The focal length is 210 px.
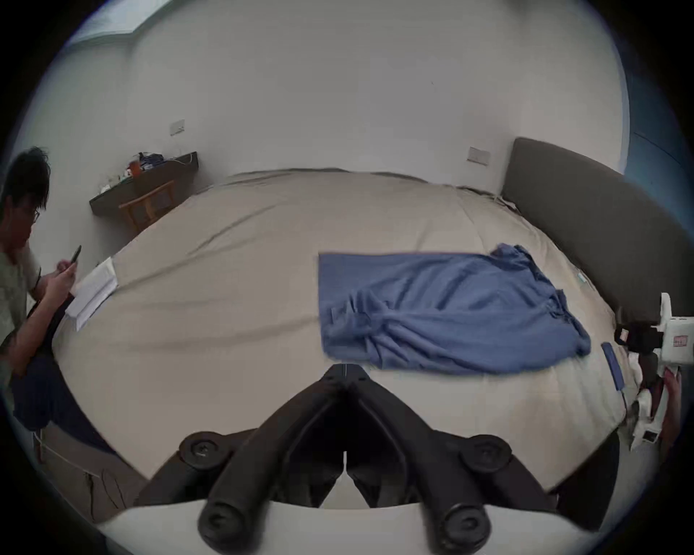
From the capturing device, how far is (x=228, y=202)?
30.01 inches

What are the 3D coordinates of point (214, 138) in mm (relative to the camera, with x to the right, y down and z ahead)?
(-964, -1023, 1064)

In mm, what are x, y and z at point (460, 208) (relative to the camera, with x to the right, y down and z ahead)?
(520, -322, 818)

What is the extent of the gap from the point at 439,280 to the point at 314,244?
308mm

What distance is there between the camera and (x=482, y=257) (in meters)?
0.485

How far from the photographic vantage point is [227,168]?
4.024ft

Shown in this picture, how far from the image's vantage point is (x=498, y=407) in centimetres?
20.8

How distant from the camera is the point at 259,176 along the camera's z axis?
3.623ft

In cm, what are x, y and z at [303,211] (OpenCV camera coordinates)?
(-14.8, -22.8, 66.9)

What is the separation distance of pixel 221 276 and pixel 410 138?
1256mm

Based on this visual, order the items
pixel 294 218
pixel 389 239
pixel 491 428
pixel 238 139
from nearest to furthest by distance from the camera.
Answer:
pixel 491 428 → pixel 389 239 → pixel 294 218 → pixel 238 139

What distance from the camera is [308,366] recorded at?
0.268m

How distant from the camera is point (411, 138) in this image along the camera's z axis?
1036 millimetres

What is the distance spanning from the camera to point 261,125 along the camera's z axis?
1026 mm

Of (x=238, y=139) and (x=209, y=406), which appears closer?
(x=209, y=406)

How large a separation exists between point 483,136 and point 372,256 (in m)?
1.274

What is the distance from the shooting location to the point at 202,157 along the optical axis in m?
1.156

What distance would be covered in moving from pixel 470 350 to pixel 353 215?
0.522 m

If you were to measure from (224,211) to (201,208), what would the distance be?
7.25 inches

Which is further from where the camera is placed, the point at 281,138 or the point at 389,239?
the point at 281,138

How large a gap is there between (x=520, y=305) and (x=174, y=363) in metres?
0.681

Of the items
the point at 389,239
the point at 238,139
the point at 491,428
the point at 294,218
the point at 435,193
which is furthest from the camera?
the point at 238,139

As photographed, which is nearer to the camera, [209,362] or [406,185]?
[209,362]
